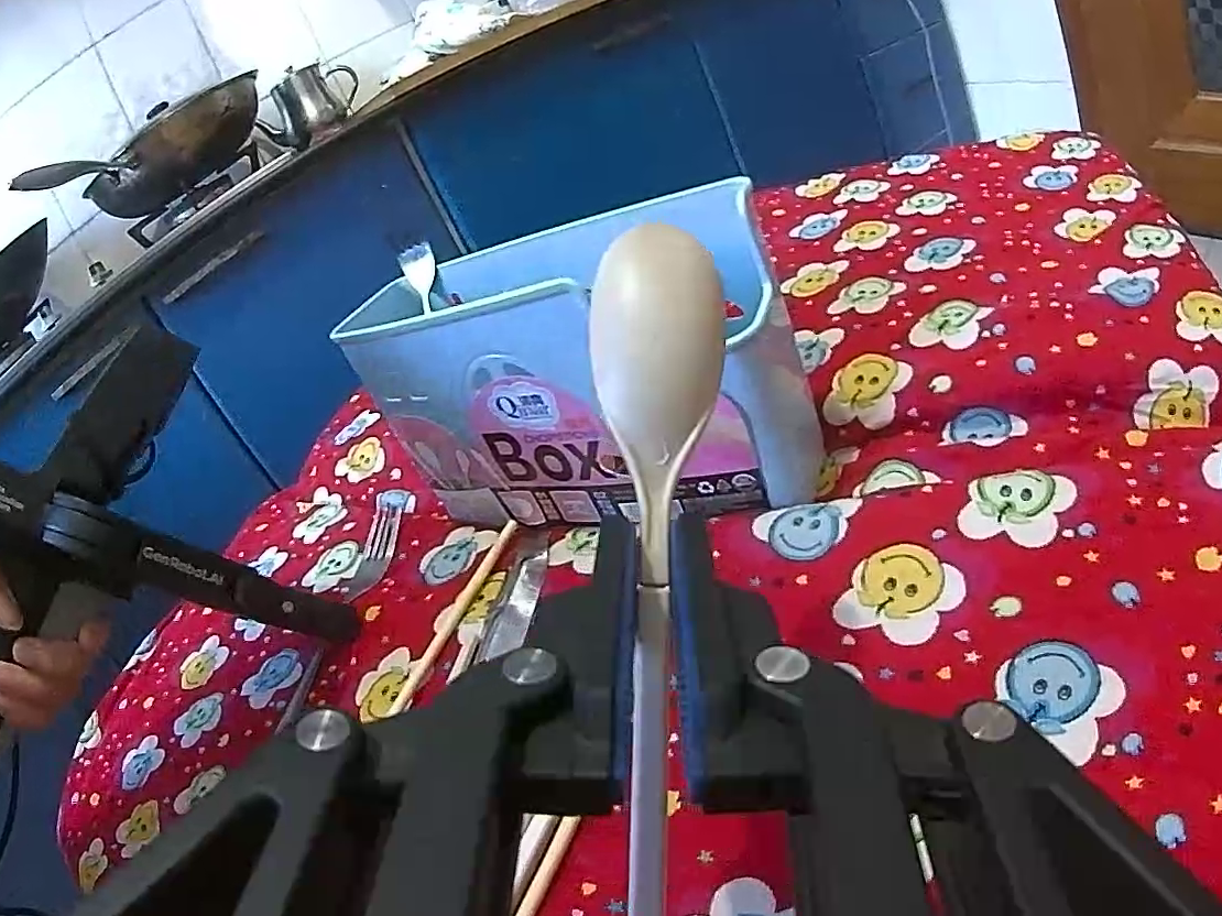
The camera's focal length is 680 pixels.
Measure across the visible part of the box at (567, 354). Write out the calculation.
Actual size ≈ 11.7 cm
Edges: (534, 232), (606, 493)
Size in pixels = √((606 − 534)² + (493 − 232)²) = 271 px
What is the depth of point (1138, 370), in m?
0.219
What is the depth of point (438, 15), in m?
0.862
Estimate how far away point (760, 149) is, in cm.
109.7
